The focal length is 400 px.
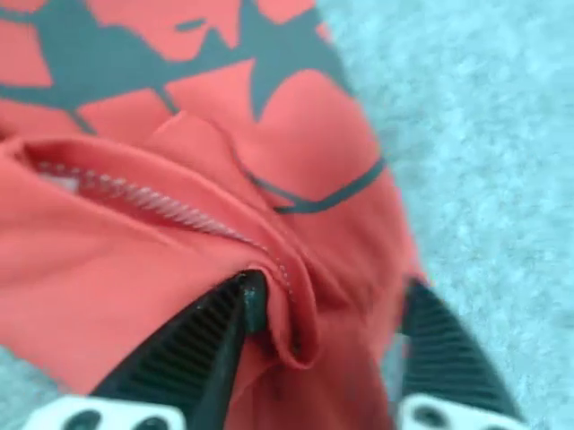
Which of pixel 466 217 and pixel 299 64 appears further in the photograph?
pixel 466 217

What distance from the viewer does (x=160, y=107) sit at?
0.123 meters

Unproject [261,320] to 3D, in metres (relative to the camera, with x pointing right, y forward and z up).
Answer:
(-0.011, 0.124, -0.032)

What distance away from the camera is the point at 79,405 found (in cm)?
7.1

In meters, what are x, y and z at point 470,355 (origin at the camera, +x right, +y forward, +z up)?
(0.040, 0.092, -0.032)

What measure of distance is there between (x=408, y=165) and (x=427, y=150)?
0.011 m

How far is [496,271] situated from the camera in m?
0.194

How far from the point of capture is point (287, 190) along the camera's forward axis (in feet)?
0.443

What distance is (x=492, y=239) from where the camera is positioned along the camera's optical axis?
0.189 metres

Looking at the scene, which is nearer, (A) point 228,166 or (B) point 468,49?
(A) point 228,166

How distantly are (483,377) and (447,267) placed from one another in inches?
3.91

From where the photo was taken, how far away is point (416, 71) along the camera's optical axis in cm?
15.4

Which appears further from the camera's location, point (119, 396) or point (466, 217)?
point (466, 217)

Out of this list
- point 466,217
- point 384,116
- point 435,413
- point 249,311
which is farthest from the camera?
point 466,217

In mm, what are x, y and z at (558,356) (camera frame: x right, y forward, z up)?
(149, 230, -80)

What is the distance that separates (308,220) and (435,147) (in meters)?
0.066

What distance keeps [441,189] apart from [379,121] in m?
0.043

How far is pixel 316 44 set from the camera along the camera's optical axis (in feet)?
0.425

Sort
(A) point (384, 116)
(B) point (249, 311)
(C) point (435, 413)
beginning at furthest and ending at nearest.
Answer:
(A) point (384, 116) → (B) point (249, 311) → (C) point (435, 413)

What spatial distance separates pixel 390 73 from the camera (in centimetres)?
14.9

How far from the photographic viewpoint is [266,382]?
13.6cm

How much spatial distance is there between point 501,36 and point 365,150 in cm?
8.6
